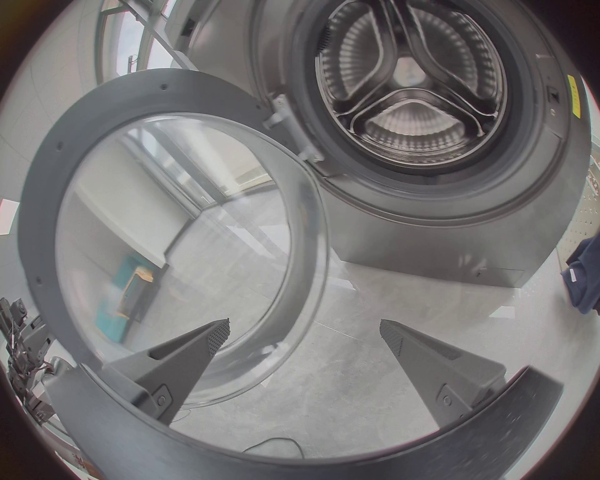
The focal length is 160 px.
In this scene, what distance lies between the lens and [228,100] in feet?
0.59

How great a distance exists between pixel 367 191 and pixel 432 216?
0.13m

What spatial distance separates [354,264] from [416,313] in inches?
10.62

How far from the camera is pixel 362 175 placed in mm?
265

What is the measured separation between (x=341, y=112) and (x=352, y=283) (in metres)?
0.56

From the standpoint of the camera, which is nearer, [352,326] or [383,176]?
[383,176]

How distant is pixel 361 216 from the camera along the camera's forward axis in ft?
1.13

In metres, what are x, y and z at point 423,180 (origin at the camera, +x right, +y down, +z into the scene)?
(0.208, -0.102, 0.227)

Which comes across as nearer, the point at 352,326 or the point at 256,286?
the point at 352,326

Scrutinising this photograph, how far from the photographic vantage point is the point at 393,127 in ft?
1.22

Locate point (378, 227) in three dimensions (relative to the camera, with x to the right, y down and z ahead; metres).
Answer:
(0.173, -0.029, 0.341)

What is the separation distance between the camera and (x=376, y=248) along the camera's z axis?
1.361 ft

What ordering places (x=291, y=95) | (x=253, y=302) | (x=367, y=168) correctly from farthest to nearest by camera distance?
(x=253, y=302) → (x=367, y=168) → (x=291, y=95)

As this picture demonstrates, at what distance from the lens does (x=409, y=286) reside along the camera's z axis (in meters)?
0.42

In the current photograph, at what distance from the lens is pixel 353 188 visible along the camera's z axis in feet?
0.99

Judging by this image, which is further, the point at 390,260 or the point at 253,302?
the point at 253,302

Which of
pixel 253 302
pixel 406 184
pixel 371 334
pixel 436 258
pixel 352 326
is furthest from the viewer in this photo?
pixel 253 302

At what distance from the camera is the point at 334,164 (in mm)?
274

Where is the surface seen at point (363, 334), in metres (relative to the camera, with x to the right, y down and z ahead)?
(0.182, 0.273, 0.413)

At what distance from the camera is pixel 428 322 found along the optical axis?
0.33 m

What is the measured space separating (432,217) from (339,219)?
0.21 m

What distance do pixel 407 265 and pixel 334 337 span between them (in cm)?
30.4

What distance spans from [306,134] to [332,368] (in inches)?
22.69
